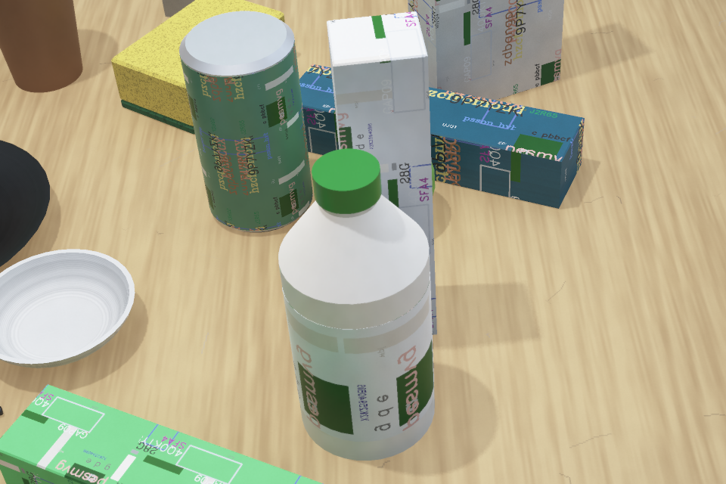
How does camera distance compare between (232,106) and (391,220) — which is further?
(232,106)

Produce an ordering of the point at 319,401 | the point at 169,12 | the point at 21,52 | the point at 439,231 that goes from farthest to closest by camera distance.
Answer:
the point at 169,12, the point at 21,52, the point at 439,231, the point at 319,401

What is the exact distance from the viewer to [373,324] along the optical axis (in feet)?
1.749

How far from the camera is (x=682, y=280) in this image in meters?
0.678

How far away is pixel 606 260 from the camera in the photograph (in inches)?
27.33

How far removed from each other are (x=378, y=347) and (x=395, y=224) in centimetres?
5.8

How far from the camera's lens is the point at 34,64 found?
0.849 m

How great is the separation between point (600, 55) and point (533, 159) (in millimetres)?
179

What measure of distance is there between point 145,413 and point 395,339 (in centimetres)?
16.2

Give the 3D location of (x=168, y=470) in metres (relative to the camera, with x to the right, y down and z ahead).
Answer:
(-0.091, 0.107, 0.555)

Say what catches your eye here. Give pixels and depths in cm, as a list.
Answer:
- bowl (61,306): 68.9 cm
- can (248,119): 67.3 cm

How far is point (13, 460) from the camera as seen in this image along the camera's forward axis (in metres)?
0.570

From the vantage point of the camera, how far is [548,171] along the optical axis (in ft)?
2.348

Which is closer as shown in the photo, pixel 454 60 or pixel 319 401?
pixel 319 401

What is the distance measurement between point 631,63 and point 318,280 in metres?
0.411

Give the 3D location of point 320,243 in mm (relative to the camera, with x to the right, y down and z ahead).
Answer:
(-19, 1, 524)

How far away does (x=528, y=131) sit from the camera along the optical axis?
0.730m

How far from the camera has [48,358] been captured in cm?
65.7
